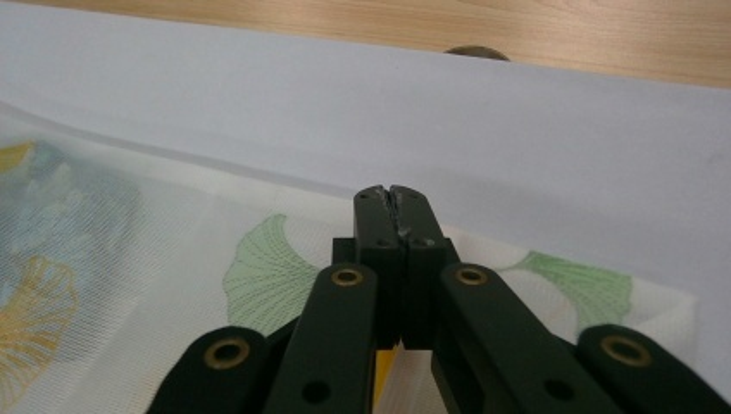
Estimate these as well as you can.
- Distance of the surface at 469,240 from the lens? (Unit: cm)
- About 13 centimeters.
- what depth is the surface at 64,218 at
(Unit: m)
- About 0.17 meters.
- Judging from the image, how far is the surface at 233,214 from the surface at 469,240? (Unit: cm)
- About 10 centimeters.
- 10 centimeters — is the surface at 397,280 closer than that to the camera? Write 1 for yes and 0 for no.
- 1
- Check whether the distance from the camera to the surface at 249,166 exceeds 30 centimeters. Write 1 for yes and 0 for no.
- 0
